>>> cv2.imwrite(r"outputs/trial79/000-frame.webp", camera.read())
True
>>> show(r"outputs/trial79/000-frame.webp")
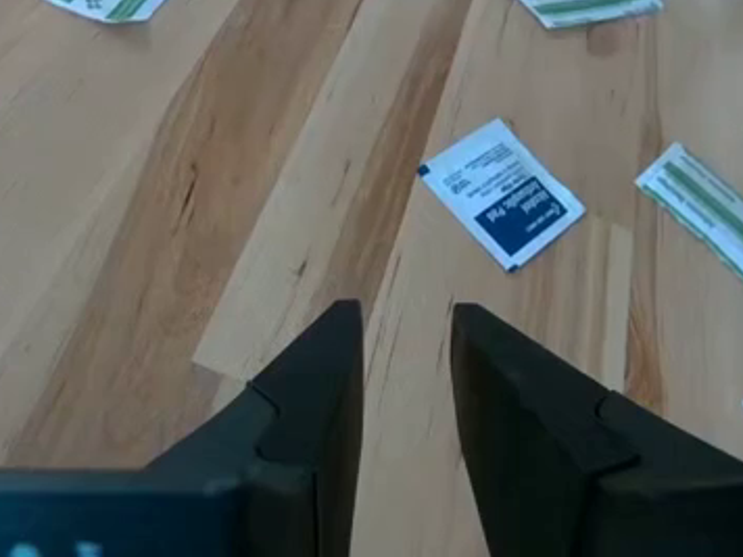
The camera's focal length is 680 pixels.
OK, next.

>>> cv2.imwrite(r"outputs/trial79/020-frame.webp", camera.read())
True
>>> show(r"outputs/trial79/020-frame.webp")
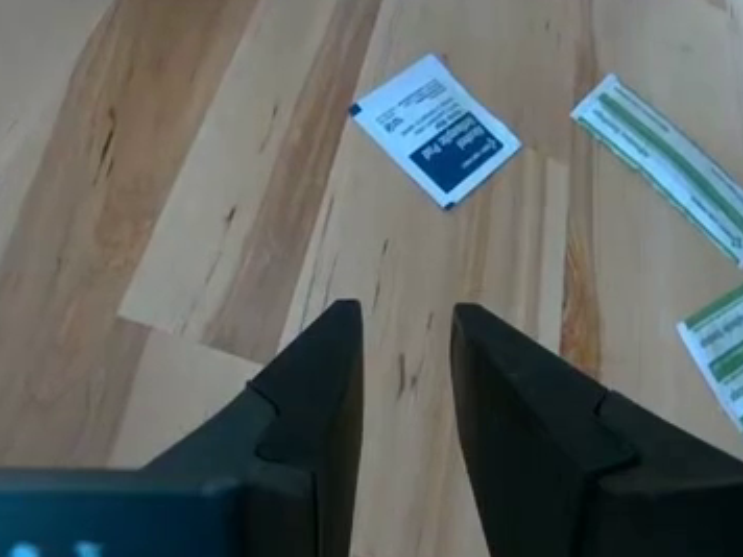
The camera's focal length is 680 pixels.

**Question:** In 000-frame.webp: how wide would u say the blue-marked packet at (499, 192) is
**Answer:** Approximately 2.0 in.

